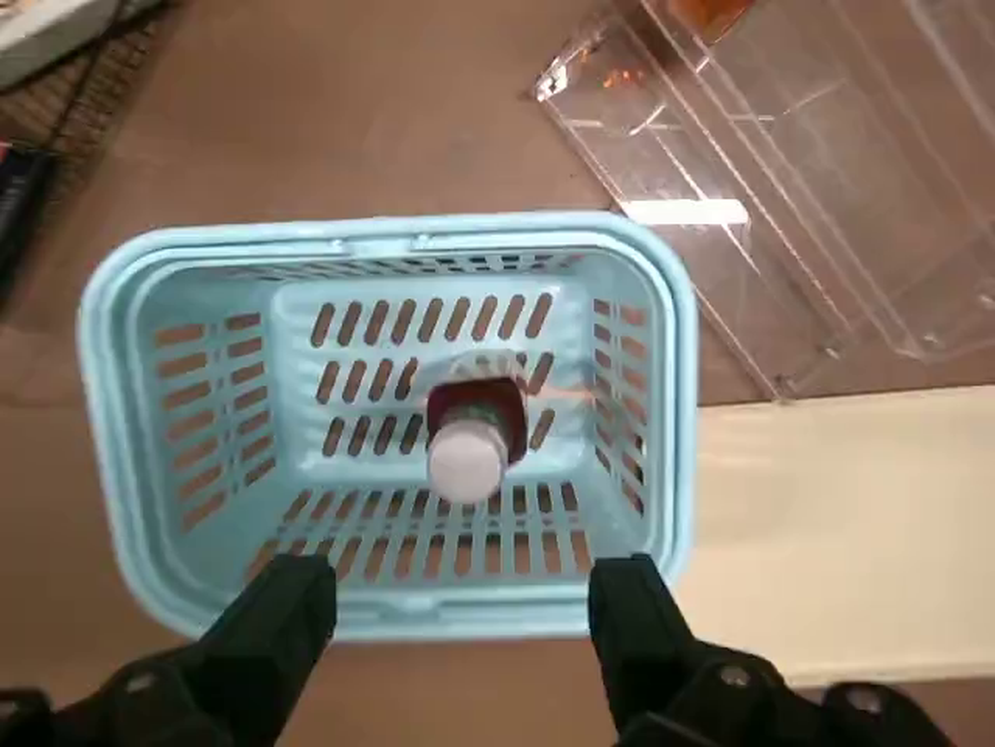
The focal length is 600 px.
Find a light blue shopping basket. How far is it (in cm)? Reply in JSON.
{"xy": [669, 357], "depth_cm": 31.4}
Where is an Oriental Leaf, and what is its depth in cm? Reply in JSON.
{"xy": [470, 442], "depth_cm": 29.7}
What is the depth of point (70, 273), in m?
0.484
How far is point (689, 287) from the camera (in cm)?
30.4
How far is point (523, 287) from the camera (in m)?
0.480
